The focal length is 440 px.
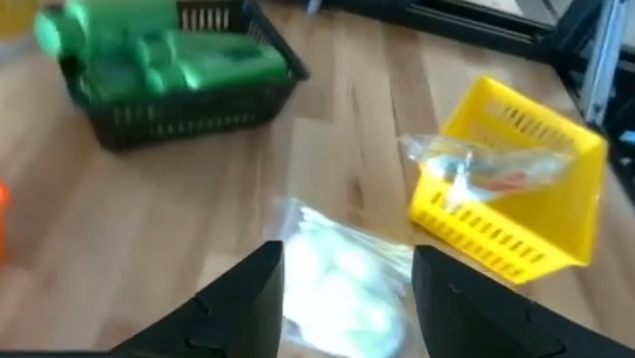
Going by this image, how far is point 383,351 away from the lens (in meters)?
0.238

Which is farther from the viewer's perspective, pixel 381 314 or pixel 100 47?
pixel 100 47

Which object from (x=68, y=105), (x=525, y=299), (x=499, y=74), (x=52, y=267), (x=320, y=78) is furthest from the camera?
(x=499, y=74)

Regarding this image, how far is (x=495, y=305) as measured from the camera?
0.240 ft

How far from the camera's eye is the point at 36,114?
30.2cm

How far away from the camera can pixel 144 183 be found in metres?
0.287

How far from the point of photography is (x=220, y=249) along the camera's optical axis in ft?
0.880

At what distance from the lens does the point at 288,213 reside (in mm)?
298

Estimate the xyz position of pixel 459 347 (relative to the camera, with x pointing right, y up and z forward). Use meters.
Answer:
(0.026, -0.031, 0.080)

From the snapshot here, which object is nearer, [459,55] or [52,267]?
[52,267]

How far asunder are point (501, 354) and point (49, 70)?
0.370 metres

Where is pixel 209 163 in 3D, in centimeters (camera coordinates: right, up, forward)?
(-7.6, 1.1, 31.3)

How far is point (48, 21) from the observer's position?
9.95 inches

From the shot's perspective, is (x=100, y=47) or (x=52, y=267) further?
(x=100, y=47)

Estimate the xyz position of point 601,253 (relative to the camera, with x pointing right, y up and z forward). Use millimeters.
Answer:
(226, -59, 351)

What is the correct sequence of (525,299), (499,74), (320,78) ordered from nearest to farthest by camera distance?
(525,299) → (320,78) → (499,74)

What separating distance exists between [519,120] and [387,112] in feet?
0.365

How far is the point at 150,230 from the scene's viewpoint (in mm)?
265

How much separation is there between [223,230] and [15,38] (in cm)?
21.8

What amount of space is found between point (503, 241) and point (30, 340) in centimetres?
27.0

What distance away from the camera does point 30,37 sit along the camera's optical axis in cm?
33.7

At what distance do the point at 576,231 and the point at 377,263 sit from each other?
0.439ft

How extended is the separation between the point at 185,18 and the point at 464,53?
326 mm
